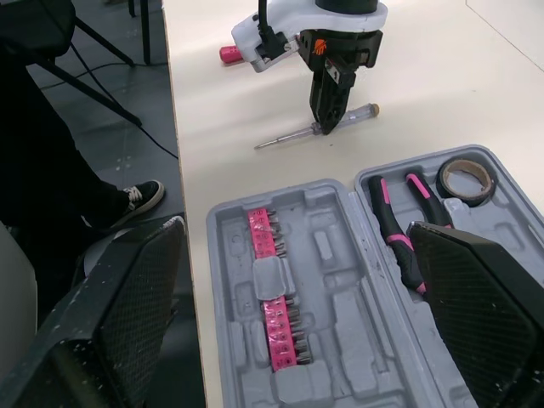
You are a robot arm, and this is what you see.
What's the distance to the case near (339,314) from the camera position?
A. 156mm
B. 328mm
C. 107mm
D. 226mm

D

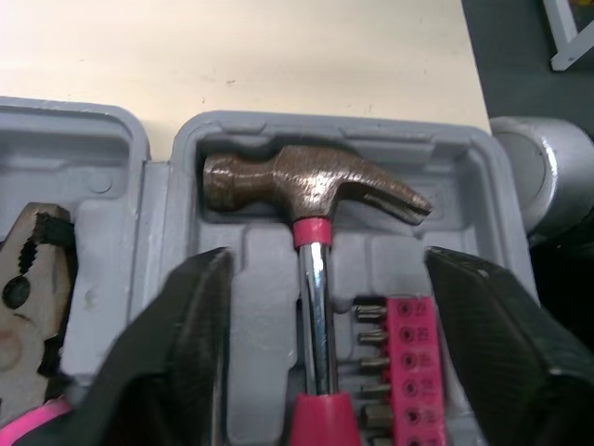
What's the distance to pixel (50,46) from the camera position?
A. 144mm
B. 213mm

A

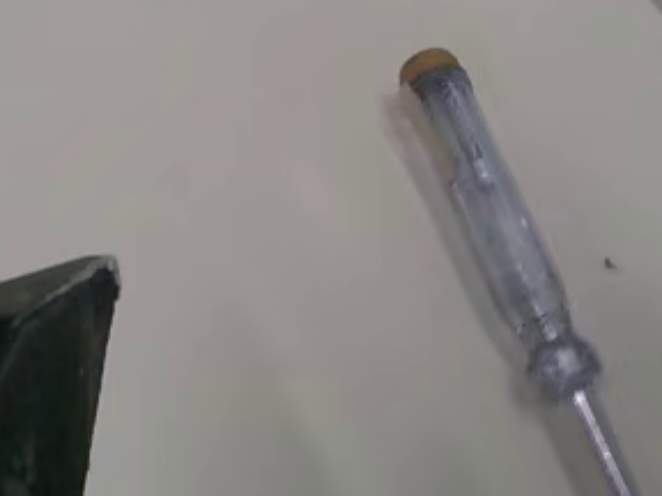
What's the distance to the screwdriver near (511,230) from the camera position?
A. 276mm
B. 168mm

B

